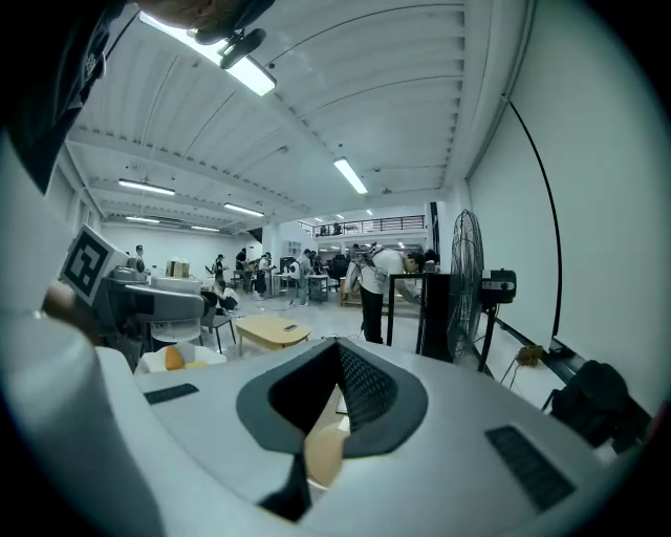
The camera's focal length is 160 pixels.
Question: Identify whichever of the point at <363, 165> and the point at <416, 152> lies farther from the camera.
Answer: the point at <363, 165>

Question: Could you estimate how much farther the point at <193, 238> is from the camera than the point at <471, 169>? Give it in m.
Answer: approximately 2.56 meters

Question: How much distance separates the camera from the point at <278, 322>? Give it in m.
Answer: approximately 1.81 meters

Question: If I'm looking through this camera, how far away is the point at <438, 154>? Give it in m.
Answer: approximately 2.07 meters

